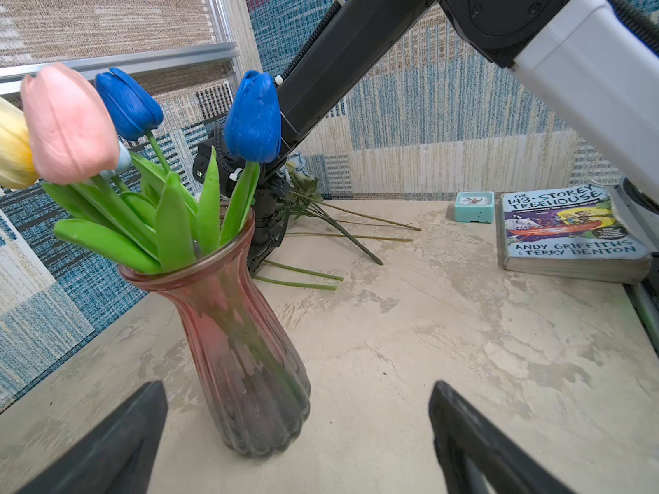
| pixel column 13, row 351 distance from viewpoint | 37.9 cm. |
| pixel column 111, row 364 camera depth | 39.0 cm. |
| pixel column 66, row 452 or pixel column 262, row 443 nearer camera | Pixel column 66, row 452. |
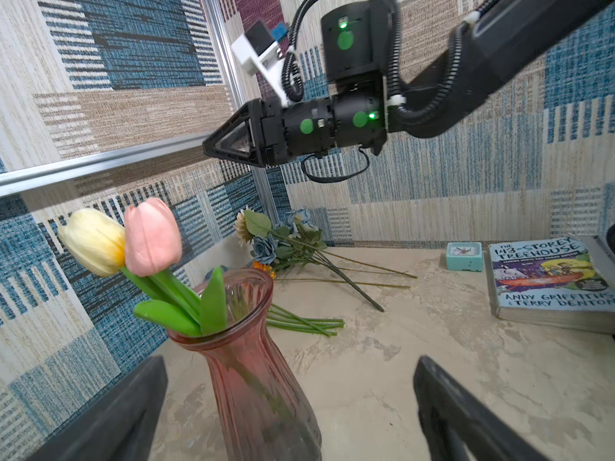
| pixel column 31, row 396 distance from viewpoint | 40.4 cm. |
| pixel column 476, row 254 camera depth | 53.8 cm. |
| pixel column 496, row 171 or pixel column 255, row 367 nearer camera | Pixel column 255, row 367. |
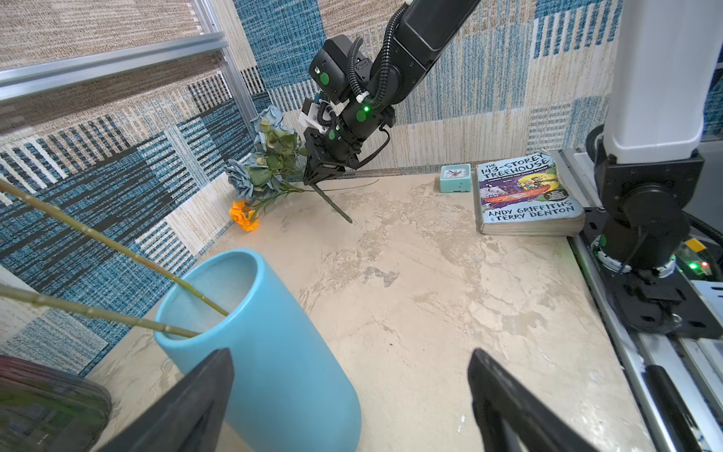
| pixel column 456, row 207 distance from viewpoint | 49.8 cm. |
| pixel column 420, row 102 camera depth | 59.2 cm. |
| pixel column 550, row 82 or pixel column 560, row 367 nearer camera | Pixel column 560, row 367. |
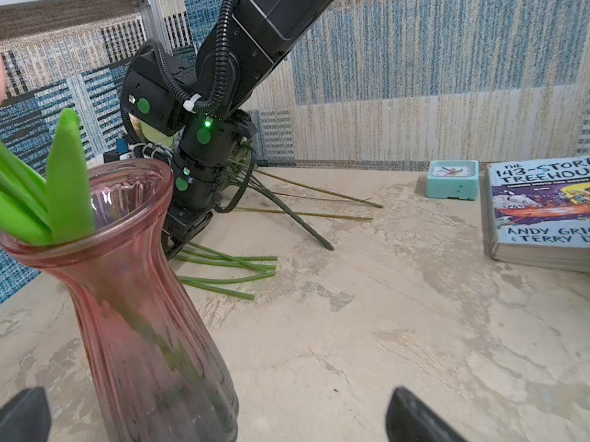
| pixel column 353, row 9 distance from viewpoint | 60.2 cm. |
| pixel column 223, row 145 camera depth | 35.3 cm. |
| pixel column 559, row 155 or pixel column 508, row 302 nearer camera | Pixel column 508, row 302. |
